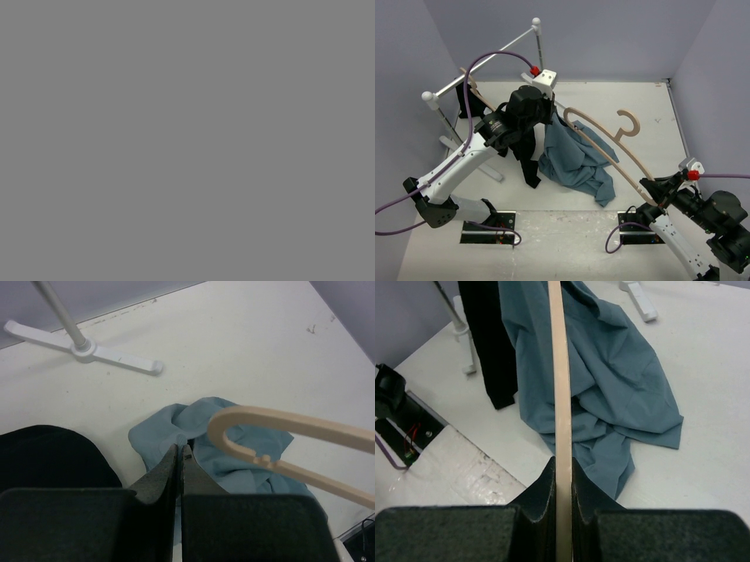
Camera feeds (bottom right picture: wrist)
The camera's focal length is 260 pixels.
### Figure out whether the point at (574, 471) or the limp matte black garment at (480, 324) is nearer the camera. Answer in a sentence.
For the limp matte black garment at (480, 324) versus the point at (574, 471), closer to the camera is the point at (574, 471).

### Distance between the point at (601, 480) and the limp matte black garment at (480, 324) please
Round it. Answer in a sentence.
The limp matte black garment at (480, 324) lies at a distance from the point at (601, 480) of about 36 cm.

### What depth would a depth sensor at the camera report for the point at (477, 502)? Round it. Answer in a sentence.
The point at (477, 502) lies at roughly 48 cm from the camera.

